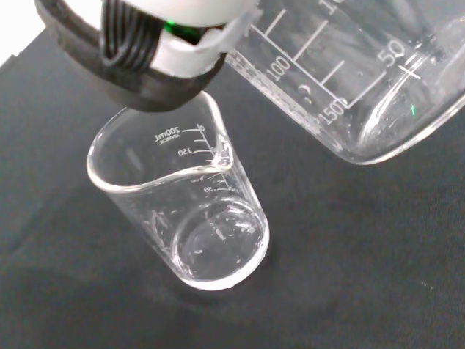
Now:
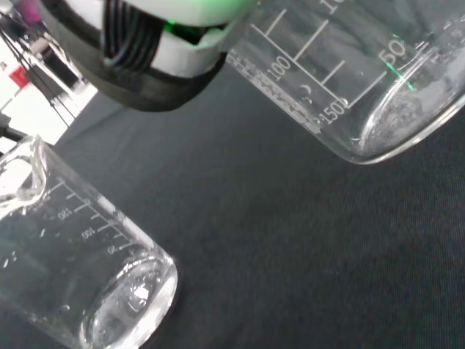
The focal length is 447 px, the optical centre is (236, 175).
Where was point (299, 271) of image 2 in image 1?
[397, 272]
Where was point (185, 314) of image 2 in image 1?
[280, 270]
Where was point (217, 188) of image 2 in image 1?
[305, 154]
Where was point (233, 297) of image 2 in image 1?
[330, 272]
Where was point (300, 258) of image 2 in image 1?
[397, 260]
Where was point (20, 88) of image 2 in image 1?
out of view
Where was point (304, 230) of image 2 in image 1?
[401, 235]
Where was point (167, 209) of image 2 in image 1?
[248, 153]
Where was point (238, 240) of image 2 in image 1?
[332, 218]
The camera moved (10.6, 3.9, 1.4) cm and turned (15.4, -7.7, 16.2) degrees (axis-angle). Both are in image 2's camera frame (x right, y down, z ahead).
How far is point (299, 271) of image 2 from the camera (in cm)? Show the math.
Match in image 1: (397, 272)
Lens distortion: small
With the camera's turn undone = (397, 272) rotated by (-15.4, 7.7, -16.2) degrees = (530, 350)
Shift in x = 530 - 299 = 231 px
Pixels from centre = 530 - 236 = 294 px
Depth = (focal length * move right - pixels from centre * move ahead) / shift = (447 * 10.6 - 294 * 1.4) / 231 = (4738.2 - 411.6) / 231 = 4326.6 / 231 = 18.7 cm
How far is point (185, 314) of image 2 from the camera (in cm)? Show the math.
Match in image 1: (280, 270)
Lens distortion: small
With the camera's turn undone = (280, 270) rotated by (-15.4, 7.7, -16.2) degrees = (395, 382)
Shift in x = 395 - 185 = 210 px
Pixels from centre = 395 - 236 = 159 px
Depth = (focal length * move right - pixels from centre * move ahead) / shift = (447 * 10.6 - 159 * 1.4) / 210 = (4738.2 - 222.6) / 210 = 4515.6 / 210 = 21.5 cm
